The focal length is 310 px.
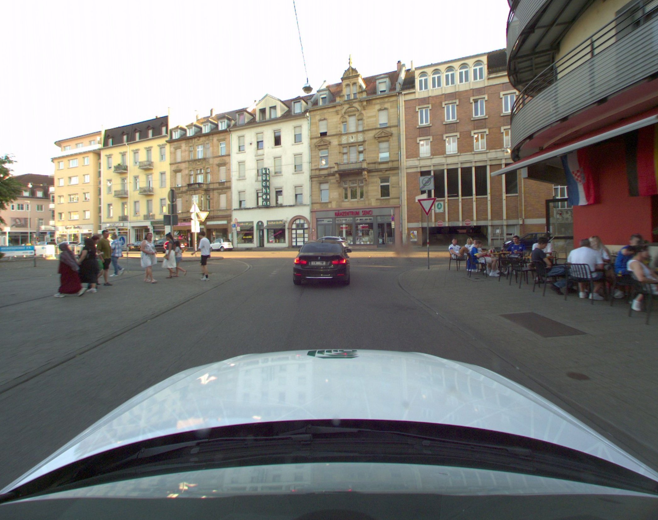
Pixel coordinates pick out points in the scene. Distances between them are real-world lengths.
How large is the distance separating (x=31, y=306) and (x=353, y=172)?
30018 mm

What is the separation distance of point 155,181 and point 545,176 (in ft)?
164

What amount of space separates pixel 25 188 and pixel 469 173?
37407 mm

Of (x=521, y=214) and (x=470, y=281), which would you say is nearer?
(x=470, y=281)

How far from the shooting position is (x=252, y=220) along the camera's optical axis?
39.6 metres

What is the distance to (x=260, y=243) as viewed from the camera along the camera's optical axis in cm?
4025

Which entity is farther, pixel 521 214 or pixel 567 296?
pixel 521 214

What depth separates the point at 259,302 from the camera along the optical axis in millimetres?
7543

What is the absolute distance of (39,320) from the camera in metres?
6.36

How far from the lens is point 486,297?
7.31m

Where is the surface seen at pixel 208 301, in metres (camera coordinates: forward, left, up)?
(7.82, 3.04, -1.02)

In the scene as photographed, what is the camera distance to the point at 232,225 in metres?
38.1

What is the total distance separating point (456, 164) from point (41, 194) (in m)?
86.5

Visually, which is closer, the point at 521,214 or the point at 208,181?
the point at 521,214

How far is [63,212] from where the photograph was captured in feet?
180

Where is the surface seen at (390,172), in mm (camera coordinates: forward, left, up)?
(32618, -6717, 9514)

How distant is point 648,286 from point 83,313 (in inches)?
423

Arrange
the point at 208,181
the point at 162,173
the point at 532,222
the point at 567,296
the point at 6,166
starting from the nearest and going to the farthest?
the point at 567,296 < the point at 6,166 < the point at 532,222 < the point at 208,181 < the point at 162,173

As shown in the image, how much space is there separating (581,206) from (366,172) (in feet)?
85.9

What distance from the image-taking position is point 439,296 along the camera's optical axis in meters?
7.75

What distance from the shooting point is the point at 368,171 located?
33.2 meters

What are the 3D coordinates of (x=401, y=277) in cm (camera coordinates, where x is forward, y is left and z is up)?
(1064, -251, -58)

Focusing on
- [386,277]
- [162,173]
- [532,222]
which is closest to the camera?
[386,277]
